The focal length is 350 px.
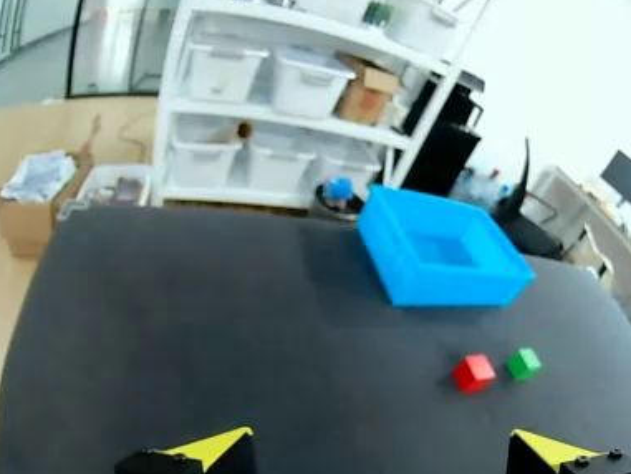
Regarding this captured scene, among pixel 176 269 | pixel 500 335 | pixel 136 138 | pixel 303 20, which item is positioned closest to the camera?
pixel 176 269

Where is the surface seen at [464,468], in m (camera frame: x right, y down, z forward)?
(0.134, 0.214, 0.252)

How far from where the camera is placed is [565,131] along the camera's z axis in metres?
2.193

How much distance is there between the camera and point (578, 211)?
2.332 meters

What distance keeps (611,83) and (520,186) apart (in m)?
1.820

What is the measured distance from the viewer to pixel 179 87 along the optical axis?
129.6 centimetres

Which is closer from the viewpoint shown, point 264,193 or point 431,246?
point 431,246

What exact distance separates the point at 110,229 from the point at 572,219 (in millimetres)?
3138

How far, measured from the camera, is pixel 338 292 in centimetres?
40.2

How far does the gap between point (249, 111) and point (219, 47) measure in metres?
0.298

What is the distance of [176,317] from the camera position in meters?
0.311

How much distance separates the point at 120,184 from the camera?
1435 mm

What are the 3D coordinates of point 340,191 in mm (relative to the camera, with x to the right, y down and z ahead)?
(107, -205, 1562)

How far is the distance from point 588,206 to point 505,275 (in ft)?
8.874

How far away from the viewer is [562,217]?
8.106 ft

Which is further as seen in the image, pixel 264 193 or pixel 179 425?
pixel 264 193

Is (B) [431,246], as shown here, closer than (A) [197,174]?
Yes

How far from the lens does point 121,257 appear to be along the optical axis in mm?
344

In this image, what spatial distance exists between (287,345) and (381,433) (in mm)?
121

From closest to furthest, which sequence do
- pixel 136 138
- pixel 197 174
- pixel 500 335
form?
pixel 500 335 < pixel 197 174 < pixel 136 138

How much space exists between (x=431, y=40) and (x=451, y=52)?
33.4 cm

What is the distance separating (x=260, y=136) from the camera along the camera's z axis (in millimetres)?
1569

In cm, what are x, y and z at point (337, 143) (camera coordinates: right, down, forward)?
(9.7, -48.6, 176.9)
